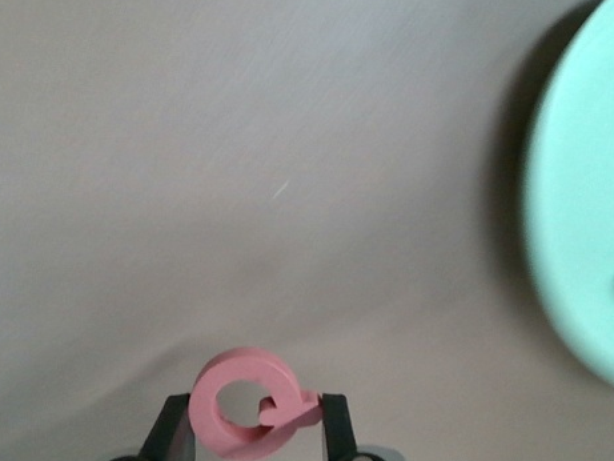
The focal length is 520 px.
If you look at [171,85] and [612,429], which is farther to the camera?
[612,429]

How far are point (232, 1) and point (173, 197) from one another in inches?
3.12

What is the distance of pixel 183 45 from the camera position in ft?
0.64

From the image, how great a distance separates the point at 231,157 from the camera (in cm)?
20.5

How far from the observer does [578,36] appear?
0.20 meters

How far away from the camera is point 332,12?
0.677 feet

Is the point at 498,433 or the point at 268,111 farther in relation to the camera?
the point at 498,433

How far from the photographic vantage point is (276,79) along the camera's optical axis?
0.20 metres

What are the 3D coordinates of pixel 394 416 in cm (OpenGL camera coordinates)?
(4.0, -8.4, -23.4)

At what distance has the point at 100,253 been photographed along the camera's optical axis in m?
0.20

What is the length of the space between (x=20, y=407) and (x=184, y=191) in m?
0.11

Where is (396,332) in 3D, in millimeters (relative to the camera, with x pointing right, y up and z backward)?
(39, -45, -229)

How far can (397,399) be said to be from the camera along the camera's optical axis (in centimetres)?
23.3

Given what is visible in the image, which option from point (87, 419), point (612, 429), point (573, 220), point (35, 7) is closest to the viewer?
point (35, 7)

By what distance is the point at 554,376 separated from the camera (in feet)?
0.82

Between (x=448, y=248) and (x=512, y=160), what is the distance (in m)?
0.05

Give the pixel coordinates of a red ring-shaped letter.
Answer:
[253,408]

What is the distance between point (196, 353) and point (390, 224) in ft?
0.32
